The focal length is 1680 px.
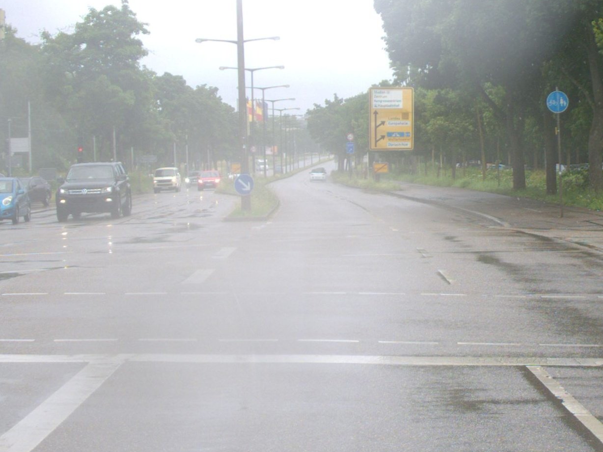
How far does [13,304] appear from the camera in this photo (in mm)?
18732

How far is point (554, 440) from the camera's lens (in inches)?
378

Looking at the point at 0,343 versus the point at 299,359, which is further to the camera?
the point at 0,343

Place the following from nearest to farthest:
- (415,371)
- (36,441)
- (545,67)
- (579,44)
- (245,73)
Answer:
(36,441), (415,371), (245,73), (579,44), (545,67)

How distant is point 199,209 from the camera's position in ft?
155

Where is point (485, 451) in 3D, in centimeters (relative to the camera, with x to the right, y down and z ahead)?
(101, 123, 921)

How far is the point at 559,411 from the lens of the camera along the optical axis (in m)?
10.8

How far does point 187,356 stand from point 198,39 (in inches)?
1339

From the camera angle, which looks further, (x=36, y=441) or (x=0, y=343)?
(x=0, y=343)

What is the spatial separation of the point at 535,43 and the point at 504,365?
134 feet

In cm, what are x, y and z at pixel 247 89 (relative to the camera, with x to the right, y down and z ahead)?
(-152, -384, 4763)

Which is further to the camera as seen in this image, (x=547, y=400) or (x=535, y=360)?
(x=535, y=360)

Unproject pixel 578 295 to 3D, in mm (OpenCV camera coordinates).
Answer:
(3254, 807, 19662)

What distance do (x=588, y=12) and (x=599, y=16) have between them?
1648 millimetres

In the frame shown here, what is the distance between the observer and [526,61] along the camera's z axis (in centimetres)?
5480

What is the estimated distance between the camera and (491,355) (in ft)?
46.1

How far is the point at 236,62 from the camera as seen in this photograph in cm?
4759

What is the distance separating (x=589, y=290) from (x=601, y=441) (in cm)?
1111

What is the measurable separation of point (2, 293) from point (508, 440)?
1157 cm

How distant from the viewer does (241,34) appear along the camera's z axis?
155ft

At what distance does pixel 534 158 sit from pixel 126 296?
185 ft

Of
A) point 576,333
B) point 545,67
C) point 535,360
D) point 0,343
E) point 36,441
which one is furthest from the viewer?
point 545,67

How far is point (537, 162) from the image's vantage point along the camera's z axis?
74.5 metres
